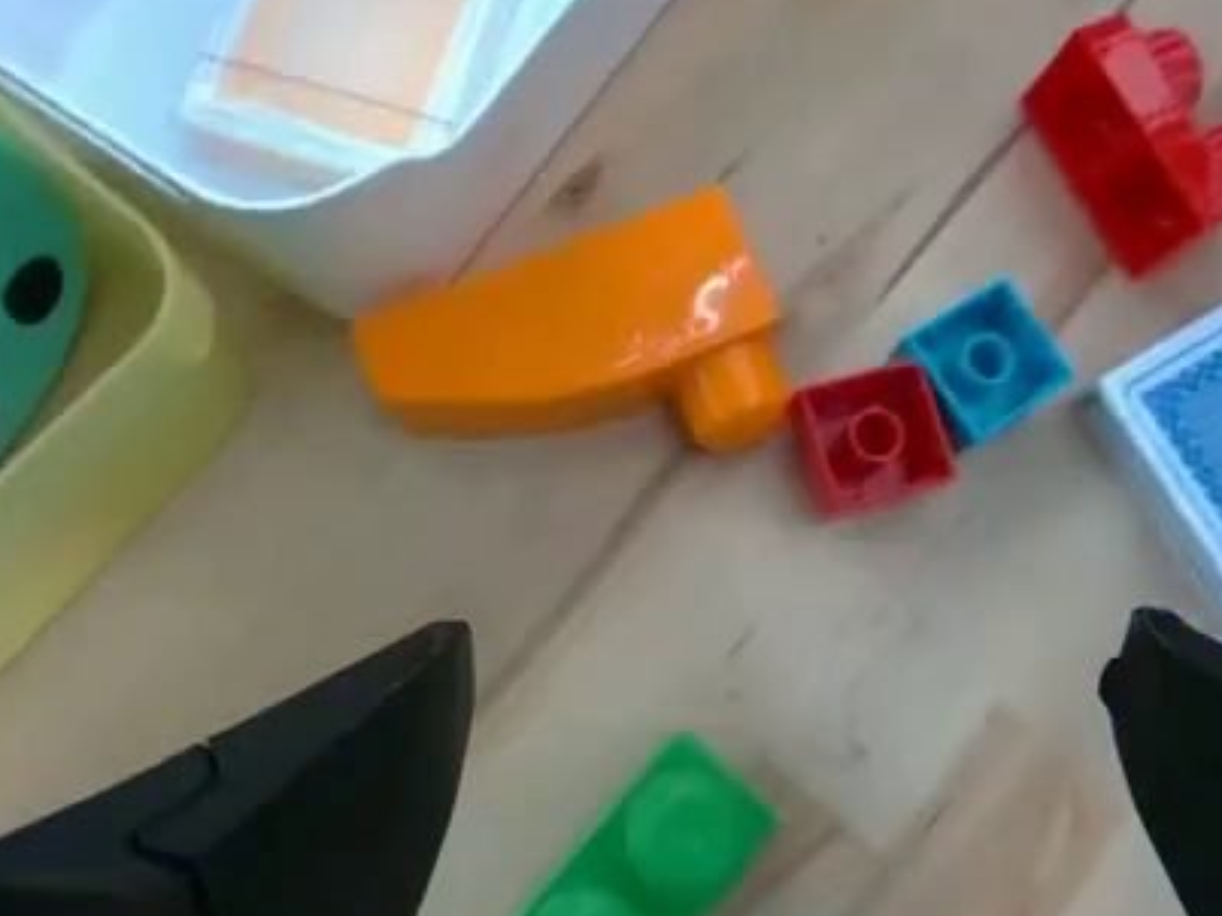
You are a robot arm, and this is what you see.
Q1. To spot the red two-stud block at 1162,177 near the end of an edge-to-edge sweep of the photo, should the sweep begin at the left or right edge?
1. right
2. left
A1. 2

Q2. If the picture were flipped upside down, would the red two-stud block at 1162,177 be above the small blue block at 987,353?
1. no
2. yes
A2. 1

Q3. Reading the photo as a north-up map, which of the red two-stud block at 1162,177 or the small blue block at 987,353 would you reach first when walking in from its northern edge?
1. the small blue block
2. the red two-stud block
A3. 2

